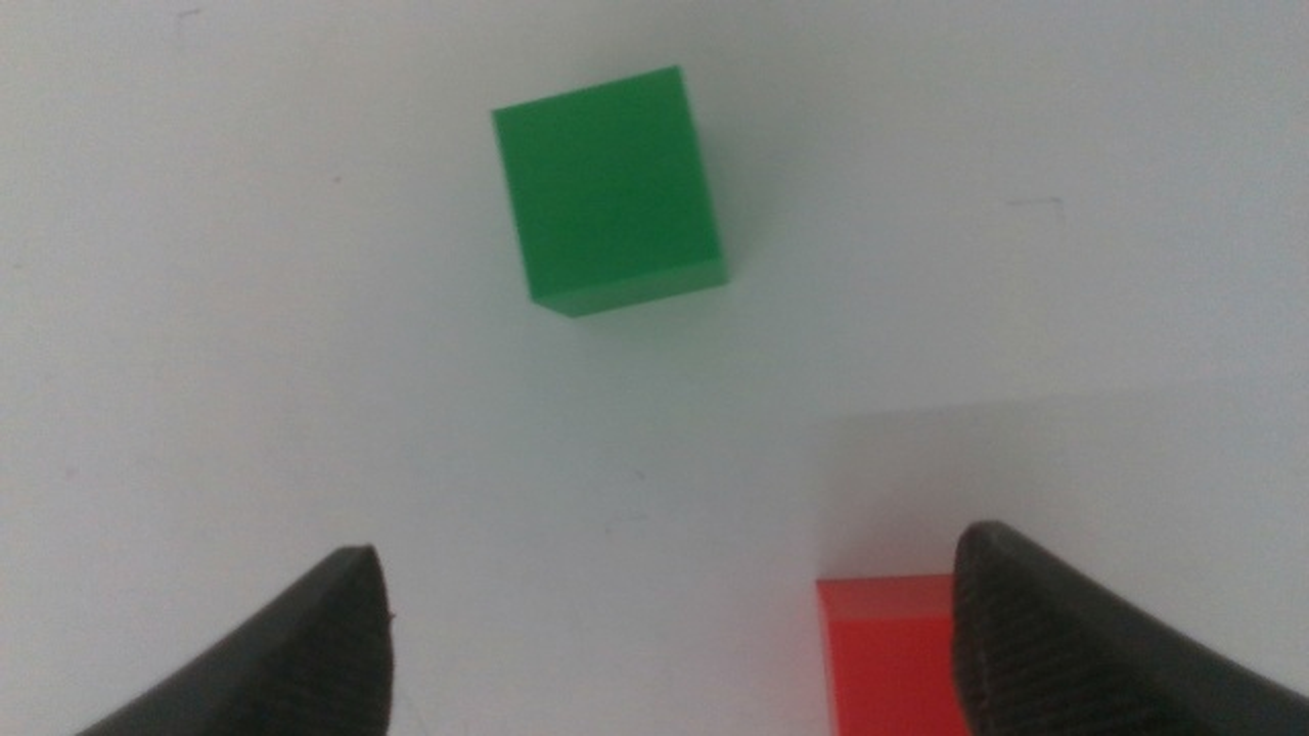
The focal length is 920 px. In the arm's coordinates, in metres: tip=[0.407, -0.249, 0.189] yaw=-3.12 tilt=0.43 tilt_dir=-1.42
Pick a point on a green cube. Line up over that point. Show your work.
Green cube: pixel (598, 144)
Spot straight below the gripper: (706, 502)
Offset right in the picture ≈ -0.021 m
Offset up in the picture ≈ 0.090 m
Picture right, in the arm's axes = (cos(yaw), sin(yaw)) = (cos(-3.12), sin(-3.12)) = (-1.000, -0.022)
Picture up, in the arm's axes = (-sin(yaw), cos(yaw)) = (0.022, -1.000)
Move = offset right × picture right + offset up × picture up = -0.021 × (-1.000, -0.022) + 0.090 × (0.022, -1.000) = (0.023, -0.090) m
New position = tip + move = (0.407, -0.249) + (0.023, -0.090) = (0.430, -0.339) m
Distance to move = √(0.023² + (-0.090)²) = 0.093 m
Lined up to begin with (within 0.02 m)? 0.093 ≥ 0.02, so no
